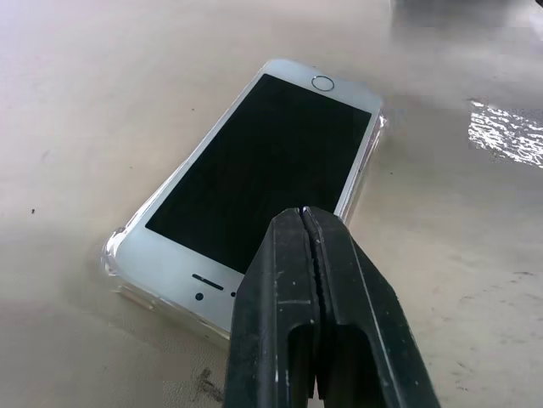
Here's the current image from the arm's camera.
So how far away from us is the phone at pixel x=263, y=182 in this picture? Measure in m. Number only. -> 0.118
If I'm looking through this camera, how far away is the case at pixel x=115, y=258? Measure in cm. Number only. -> 9.6
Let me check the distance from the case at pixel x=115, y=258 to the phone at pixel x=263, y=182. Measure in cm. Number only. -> 5.3
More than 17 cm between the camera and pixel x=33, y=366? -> no
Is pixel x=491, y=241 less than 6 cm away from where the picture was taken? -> no
